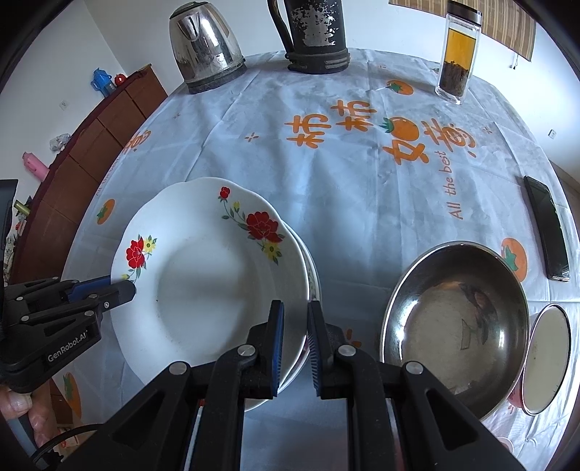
Under 4 inches from the camera, the spot at [431, 134]? Answer yes or no.
=> No.
Under 8 inches from the camera, the steel bowl near [457, 326]? Answer yes or no.
=> Yes.
Under 4 inches from the camera, the spot at [193, 279]? Answer yes or no.
=> No.
Under 6 inches from the camera, the spot at [345, 392]? Answer yes or no.
=> Yes.
Under 8 inches from the camera, the spot at [346, 69]? Answer yes or no.
=> No.
